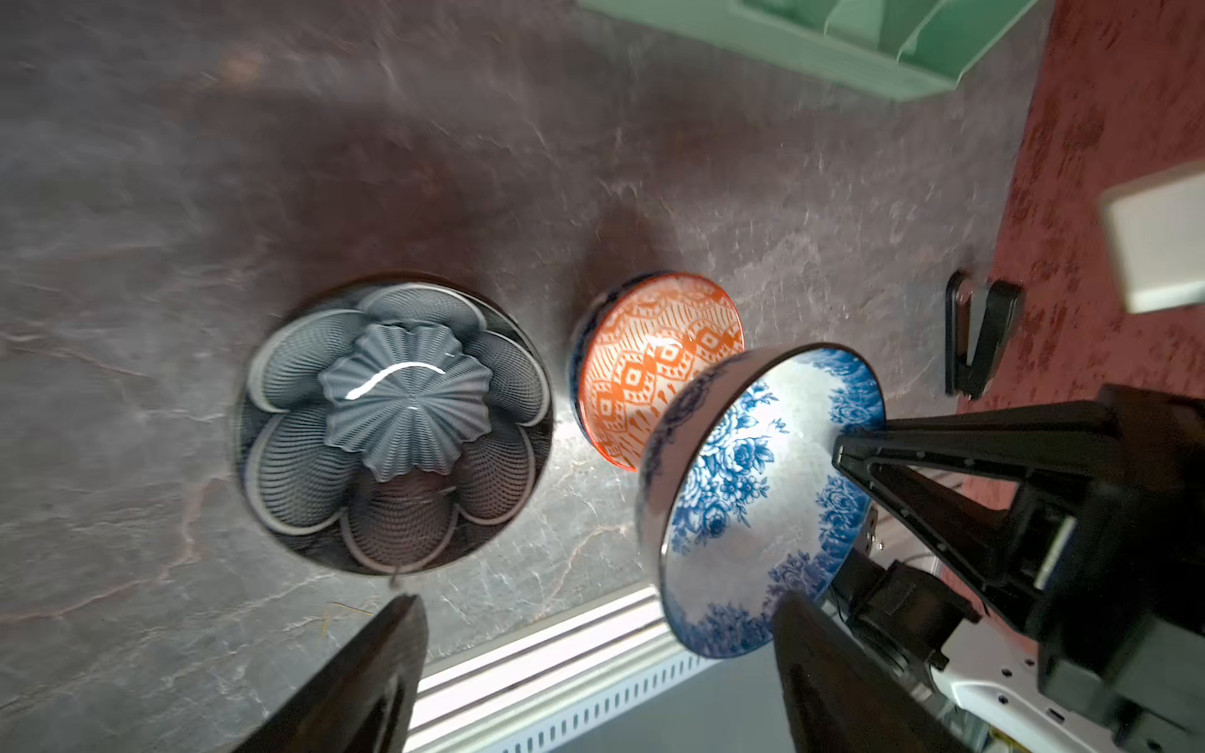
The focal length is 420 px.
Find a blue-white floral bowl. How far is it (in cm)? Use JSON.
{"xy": [755, 495], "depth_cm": 20.2}
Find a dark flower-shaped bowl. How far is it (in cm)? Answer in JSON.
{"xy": [398, 416], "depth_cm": 20.3}
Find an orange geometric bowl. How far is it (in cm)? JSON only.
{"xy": [645, 366], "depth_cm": 30.4}
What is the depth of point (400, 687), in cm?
8.5
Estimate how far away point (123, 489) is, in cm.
21.3
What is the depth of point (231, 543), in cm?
23.8
